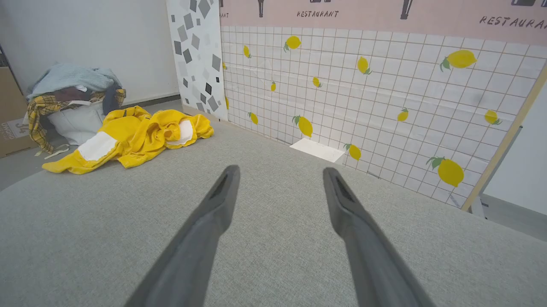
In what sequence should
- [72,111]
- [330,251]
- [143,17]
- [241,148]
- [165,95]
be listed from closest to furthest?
[330,251] → [241,148] → [72,111] → [143,17] → [165,95]

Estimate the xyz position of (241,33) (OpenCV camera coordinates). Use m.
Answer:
(-0.161, -0.591, 1.037)

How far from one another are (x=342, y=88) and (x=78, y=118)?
4.562 feet

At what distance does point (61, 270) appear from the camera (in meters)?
0.224

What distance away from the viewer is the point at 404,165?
31.27 inches

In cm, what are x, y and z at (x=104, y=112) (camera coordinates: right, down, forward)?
(-97.6, -23.0, 118.7)

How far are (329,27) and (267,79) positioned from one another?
373 millimetres

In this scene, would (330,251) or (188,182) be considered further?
(188,182)

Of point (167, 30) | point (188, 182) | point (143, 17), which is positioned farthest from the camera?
point (167, 30)

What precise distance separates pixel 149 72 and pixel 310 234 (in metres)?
1.957

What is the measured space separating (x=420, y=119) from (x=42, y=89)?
1728mm

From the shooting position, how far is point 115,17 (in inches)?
55.17

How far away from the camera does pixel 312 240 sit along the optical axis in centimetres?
25.5

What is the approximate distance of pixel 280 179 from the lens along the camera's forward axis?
1.192 ft

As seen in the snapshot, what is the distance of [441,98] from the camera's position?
2.141ft

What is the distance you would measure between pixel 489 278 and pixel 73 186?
0.598 metres

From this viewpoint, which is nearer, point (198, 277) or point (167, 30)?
point (198, 277)

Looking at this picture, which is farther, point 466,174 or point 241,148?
point 466,174

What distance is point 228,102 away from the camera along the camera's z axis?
1.295 m

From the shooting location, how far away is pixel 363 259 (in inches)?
2.54

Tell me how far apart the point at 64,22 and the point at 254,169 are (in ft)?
5.667

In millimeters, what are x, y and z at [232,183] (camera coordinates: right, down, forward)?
(-20, 15, 99)

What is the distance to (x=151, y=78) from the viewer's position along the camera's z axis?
173.9cm
